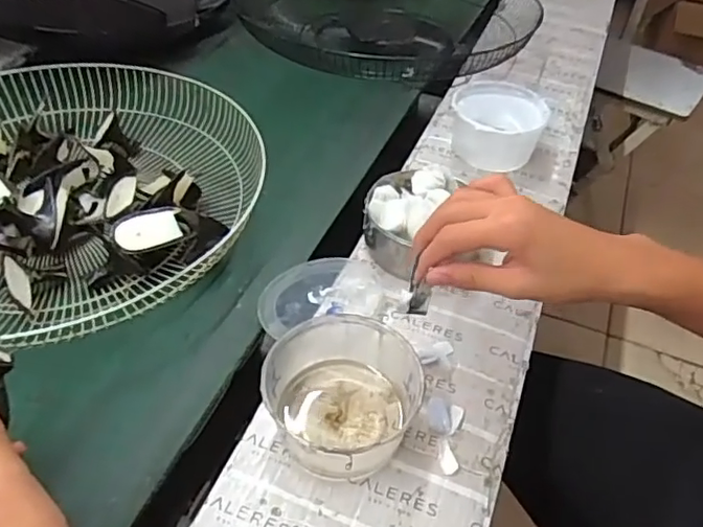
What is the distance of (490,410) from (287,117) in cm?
49.2

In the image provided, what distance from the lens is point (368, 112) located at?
0.839m

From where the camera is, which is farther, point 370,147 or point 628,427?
point 370,147

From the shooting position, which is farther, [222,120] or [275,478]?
[222,120]

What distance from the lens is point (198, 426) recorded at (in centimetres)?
50.3

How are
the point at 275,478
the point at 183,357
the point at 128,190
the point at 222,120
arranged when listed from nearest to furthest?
the point at 275,478, the point at 183,357, the point at 128,190, the point at 222,120

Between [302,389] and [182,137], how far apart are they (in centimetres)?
41.7

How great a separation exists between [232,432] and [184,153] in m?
0.374

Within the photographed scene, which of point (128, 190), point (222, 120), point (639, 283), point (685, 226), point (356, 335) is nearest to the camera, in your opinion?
point (639, 283)

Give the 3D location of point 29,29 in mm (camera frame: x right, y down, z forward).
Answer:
(-435, -316, 821)

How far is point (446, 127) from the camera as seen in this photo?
817 millimetres

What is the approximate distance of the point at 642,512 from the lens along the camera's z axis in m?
0.514

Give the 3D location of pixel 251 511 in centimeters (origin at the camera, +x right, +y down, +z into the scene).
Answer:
(-7.2, 17.8, 43.1)

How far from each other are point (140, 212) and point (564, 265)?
1.326ft

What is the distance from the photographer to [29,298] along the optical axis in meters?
0.562

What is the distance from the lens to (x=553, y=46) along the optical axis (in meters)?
1.008

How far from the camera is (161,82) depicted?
0.779 metres

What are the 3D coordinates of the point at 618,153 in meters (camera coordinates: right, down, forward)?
(0.686, -0.283, 1.532)

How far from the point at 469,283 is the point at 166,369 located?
286 mm

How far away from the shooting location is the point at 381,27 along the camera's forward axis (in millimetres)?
1022

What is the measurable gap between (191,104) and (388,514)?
0.558 m

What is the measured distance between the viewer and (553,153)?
0.790 metres
